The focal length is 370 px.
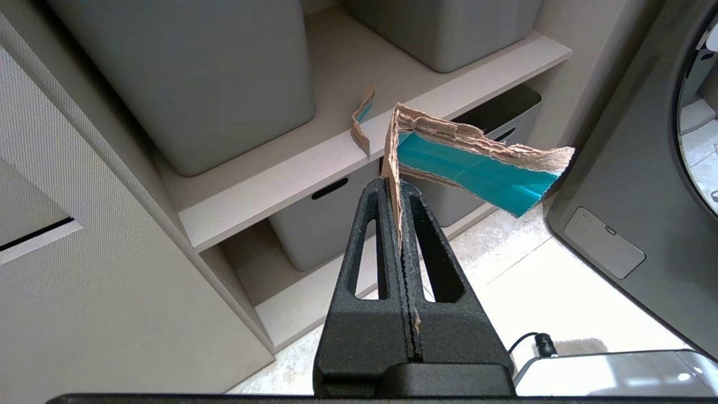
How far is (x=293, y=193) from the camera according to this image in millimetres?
512

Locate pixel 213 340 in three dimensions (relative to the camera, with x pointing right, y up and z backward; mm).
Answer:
(-234, -224, -600)

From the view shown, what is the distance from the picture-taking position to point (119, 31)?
35.3cm

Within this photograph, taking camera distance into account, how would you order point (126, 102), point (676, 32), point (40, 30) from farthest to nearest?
1. point (676, 32)
2. point (126, 102)
3. point (40, 30)

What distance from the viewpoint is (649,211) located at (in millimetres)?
684

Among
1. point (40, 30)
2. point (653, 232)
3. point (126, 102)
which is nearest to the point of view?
point (40, 30)

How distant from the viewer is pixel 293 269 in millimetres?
884

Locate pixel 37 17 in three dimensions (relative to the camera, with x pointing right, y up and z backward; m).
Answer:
(-0.272, 0.158, -0.316)

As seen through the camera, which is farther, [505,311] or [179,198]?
[505,311]

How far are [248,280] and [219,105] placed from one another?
1.660ft

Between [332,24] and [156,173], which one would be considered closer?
[156,173]

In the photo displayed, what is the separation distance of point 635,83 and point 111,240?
79.8 centimetres

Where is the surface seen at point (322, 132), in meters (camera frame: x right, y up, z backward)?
(-0.054, 0.112, -0.582)

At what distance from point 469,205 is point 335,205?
357mm

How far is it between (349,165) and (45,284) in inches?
14.49

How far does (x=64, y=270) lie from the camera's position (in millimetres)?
361

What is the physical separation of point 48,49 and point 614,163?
2.764 feet

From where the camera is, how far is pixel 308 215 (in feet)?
2.355

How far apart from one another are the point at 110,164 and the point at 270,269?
1.951 ft

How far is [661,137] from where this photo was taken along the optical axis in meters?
0.607

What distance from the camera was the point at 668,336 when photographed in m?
0.773

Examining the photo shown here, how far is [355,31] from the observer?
30.25 inches

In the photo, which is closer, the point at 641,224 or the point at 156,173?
the point at 156,173
